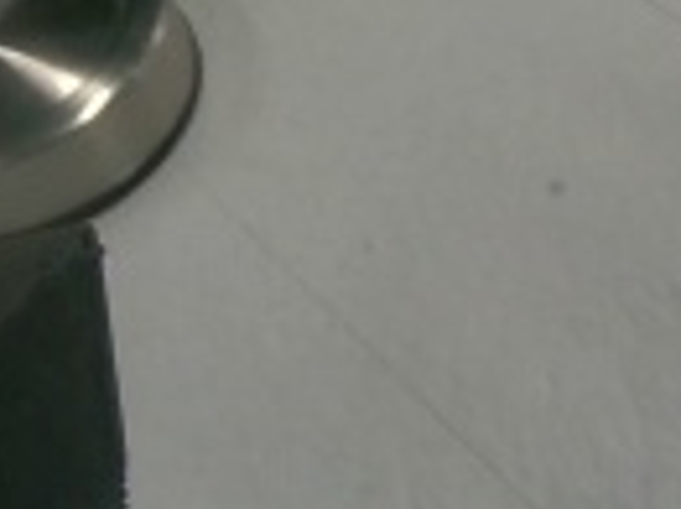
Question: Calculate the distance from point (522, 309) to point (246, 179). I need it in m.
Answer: 0.059m

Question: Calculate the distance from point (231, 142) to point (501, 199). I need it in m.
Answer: 0.053m

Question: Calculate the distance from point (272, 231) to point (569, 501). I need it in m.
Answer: 0.073m

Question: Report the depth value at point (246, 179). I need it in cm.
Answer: 21.5cm

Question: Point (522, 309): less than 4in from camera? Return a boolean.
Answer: false

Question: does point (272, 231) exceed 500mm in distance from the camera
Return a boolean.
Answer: false

